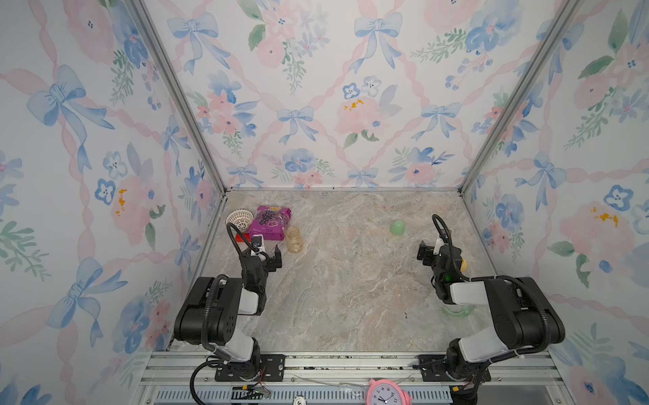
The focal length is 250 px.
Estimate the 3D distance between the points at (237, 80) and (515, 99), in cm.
98.4
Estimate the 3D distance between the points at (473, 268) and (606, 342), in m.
0.396
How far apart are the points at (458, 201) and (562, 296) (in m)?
0.554
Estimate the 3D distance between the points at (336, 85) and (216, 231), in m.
0.769
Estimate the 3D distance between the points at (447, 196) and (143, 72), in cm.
126.2
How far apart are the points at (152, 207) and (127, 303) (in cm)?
27.9
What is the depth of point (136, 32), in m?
0.721
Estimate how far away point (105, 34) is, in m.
0.616
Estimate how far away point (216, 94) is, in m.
0.916
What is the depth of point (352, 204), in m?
1.194
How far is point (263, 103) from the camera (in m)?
0.950
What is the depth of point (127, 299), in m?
0.687
